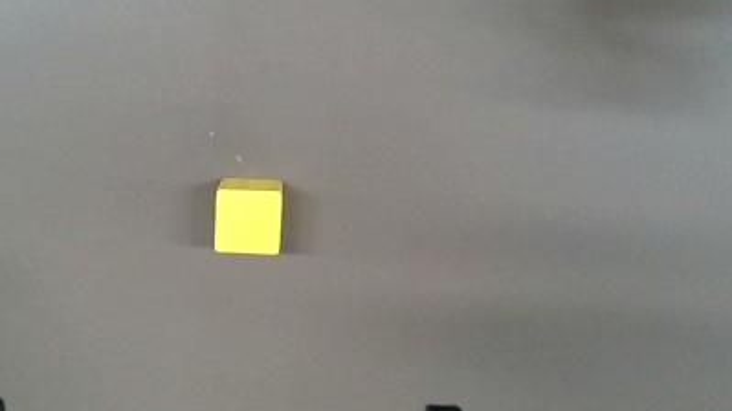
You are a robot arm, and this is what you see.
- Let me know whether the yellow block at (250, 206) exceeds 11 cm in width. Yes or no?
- No
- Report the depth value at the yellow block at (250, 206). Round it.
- Approx. 0.53 m
